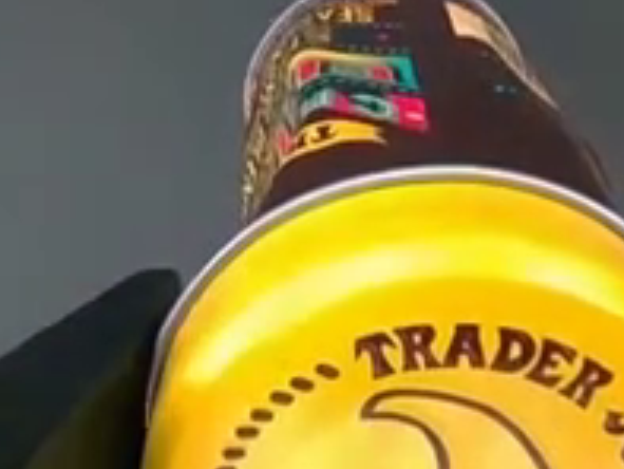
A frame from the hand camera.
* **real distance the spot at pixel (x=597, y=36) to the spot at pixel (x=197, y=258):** 4 inches
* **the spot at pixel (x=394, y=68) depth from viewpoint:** 5 inches
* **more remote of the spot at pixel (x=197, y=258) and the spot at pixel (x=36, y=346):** the spot at pixel (x=197, y=258)
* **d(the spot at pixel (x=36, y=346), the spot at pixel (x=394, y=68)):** 2 inches
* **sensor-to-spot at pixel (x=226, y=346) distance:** 3 inches
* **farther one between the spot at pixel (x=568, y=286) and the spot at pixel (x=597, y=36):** the spot at pixel (x=597, y=36)
